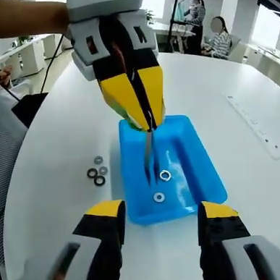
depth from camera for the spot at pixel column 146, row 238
174mm
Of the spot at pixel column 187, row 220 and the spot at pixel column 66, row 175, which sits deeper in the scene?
the spot at pixel column 66, row 175
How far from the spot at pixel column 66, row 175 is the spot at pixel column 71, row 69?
525mm
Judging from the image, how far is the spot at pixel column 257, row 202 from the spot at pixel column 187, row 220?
134mm
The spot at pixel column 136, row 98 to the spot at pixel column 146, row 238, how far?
176mm
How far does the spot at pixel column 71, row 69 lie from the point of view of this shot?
573mm
